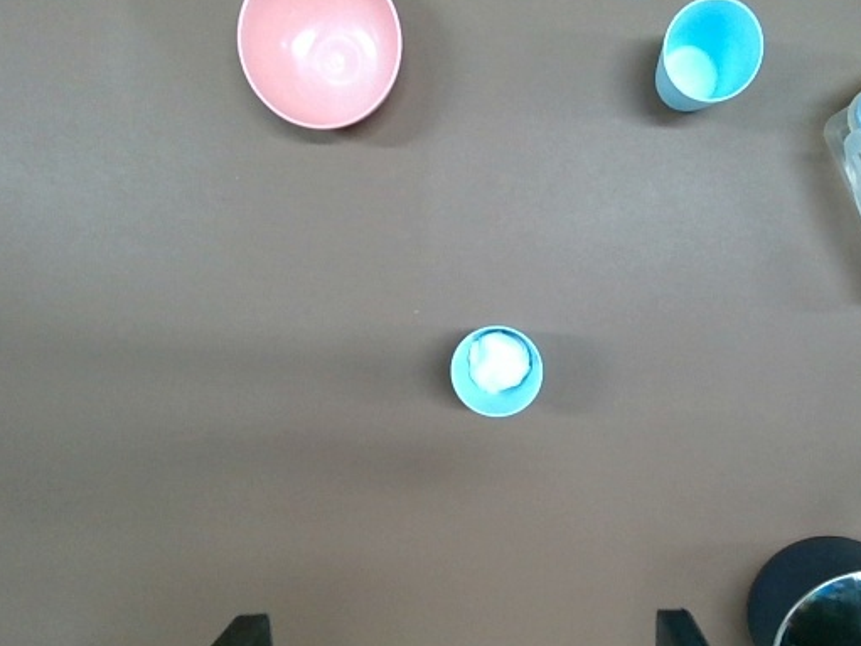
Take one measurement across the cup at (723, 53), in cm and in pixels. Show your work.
Physical span ≈ 8.2 cm
Endpoints: (661, 53), (762, 53)
Span in the image = 762 - 661 = 101 px
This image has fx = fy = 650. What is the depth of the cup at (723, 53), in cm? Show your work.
Distance = focal length × physical span / span in the image = 650 × 8.2 / 101 = 52.8 cm
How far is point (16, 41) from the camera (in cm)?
57.9
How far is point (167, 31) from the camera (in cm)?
57.4
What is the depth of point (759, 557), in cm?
65.5
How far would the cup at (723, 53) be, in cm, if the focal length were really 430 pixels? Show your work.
Distance = focal length × physical span / span in the image = 430 × 8.2 / 101 = 34.9 cm
